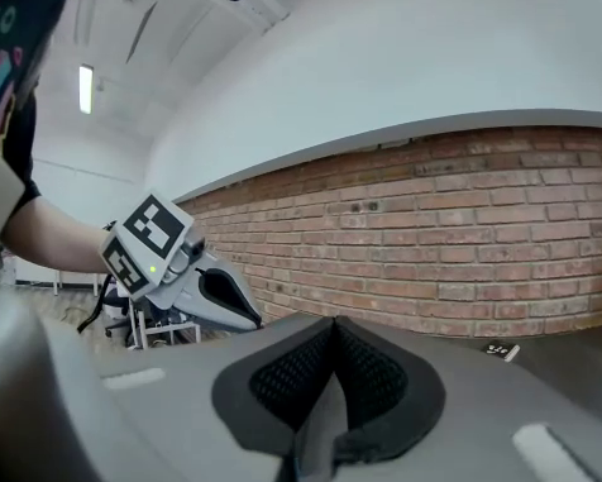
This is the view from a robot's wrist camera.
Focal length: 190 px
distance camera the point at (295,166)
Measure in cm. Depth: 90.0 cm.
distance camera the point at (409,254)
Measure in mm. About 560 mm from the camera.
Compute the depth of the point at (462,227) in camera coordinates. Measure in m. The camera is 0.452 m from the point at (462,227).
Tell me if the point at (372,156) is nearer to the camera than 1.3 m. Yes
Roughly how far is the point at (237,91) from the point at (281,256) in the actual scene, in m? Estimated: 1.191 m.
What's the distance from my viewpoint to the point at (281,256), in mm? Looks like 930 mm.
